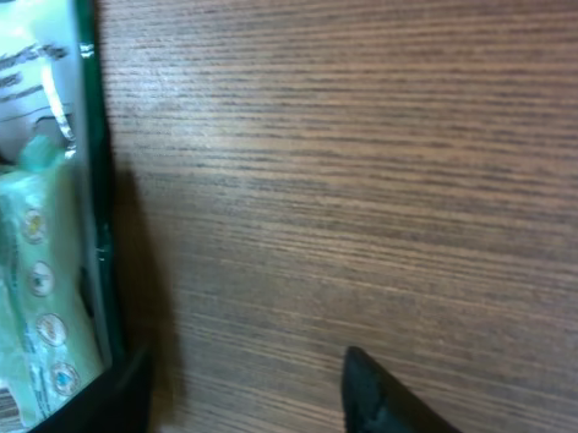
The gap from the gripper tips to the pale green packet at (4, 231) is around 11.6 cm.
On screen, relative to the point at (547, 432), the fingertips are higher.
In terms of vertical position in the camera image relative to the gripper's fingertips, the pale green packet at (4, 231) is further up.
